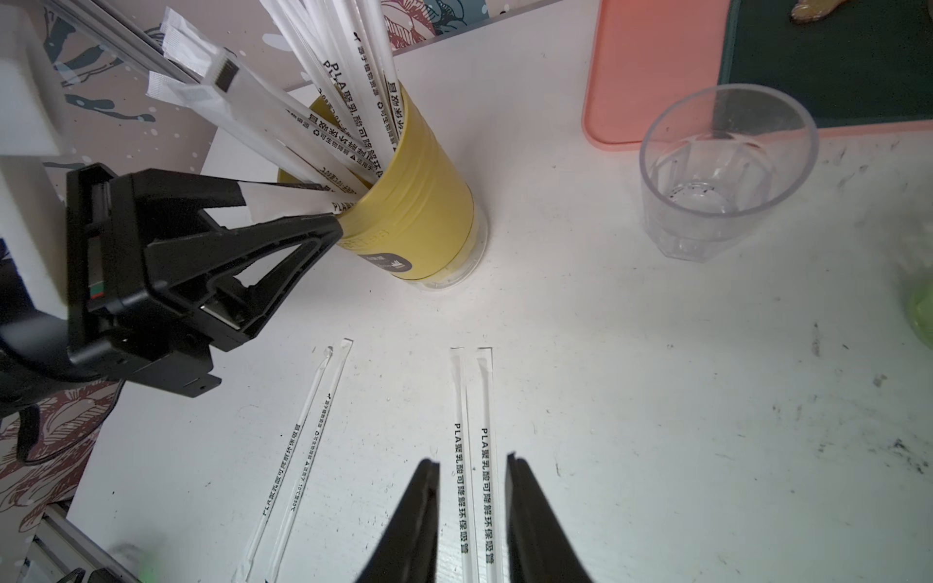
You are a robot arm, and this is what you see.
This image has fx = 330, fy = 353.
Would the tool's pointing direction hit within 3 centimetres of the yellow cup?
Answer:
No
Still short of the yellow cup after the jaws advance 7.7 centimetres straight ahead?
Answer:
Yes
